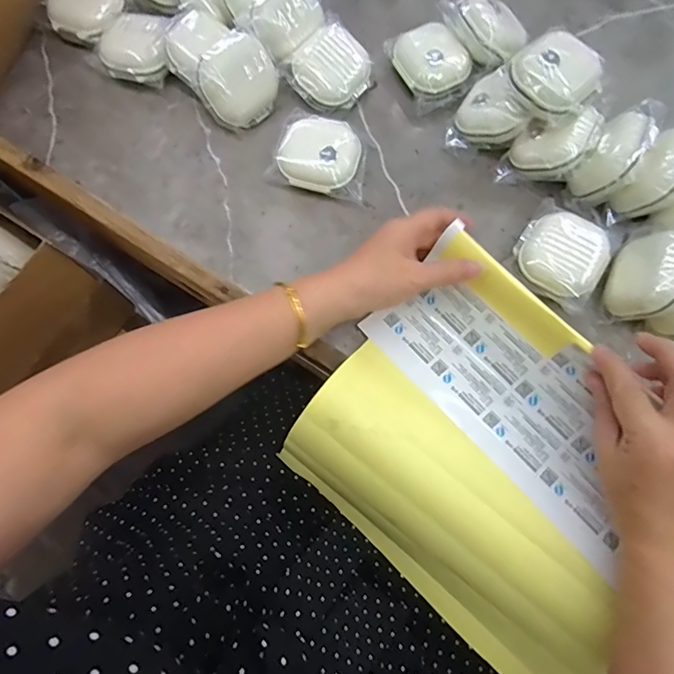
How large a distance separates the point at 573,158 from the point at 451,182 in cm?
10.9

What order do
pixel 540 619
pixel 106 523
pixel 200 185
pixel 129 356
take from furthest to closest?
1. pixel 200 185
2. pixel 106 523
3. pixel 540 619
4. pixel 129 356

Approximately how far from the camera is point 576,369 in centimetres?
36.6

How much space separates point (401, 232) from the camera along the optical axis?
36.4 cm

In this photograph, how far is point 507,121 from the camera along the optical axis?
1.416ft

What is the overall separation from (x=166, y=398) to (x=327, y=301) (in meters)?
0.134

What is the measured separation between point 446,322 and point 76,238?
55.8 cm

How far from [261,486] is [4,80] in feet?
1.728

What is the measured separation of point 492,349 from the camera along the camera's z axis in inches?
15.78

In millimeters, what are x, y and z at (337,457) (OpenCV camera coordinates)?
(0, 98, 381)

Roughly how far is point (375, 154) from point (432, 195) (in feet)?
0.235

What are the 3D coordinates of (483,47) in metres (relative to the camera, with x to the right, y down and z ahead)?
(0.142, -0.281, 0.454)

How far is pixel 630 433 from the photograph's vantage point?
0.982 ft

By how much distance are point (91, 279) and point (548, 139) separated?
1.445 feet

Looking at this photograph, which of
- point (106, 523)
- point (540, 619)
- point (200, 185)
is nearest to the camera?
point (540, 619)

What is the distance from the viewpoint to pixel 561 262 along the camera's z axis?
403 mm

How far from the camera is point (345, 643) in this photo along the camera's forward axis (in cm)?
33.7

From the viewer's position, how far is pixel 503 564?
0.368 meters

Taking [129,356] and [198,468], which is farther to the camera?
[198,468]

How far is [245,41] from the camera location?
1.464 feet

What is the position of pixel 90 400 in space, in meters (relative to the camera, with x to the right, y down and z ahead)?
(-0.156, 0.040, 0.295)

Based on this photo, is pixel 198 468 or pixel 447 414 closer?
pixel 447 414
